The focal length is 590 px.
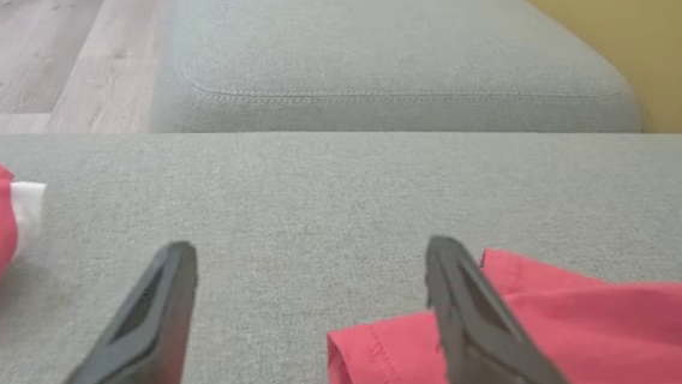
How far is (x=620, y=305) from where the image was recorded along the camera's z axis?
25.4 centimetres

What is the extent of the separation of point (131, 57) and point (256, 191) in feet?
4.24

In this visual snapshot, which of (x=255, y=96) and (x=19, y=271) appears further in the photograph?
(x=255, y=96)

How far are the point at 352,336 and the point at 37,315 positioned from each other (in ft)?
0.49

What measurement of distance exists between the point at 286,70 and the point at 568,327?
439 mm

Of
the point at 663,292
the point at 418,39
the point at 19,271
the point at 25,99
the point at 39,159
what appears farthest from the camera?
the point at 25,99

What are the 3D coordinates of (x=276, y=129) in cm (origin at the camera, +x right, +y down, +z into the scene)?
(-6.6, -6.4, 59.8)

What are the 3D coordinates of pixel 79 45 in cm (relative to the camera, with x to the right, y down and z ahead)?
(-70.2, -39.7, 154.4)

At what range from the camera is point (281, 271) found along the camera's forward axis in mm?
301

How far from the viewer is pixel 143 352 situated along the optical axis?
0.259ft

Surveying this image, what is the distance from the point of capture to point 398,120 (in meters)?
0.63

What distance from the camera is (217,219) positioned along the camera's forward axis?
13.30 inches

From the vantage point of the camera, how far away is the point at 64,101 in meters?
1.26

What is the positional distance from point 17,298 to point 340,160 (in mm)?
224

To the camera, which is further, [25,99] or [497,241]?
[25,99]

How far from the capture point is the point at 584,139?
19.00 inches

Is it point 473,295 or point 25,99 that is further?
point 25,99

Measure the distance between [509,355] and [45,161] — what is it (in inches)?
15.16

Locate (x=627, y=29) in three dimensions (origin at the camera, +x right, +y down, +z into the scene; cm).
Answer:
(37.3, -21.3, 78.6)

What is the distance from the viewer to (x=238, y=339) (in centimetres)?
26.1

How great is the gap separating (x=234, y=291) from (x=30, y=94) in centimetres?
121.1

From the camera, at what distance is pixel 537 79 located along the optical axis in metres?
0.67

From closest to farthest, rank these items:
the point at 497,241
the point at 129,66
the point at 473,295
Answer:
the point at 473,295 → the point at 497,241 → the point at 129,66
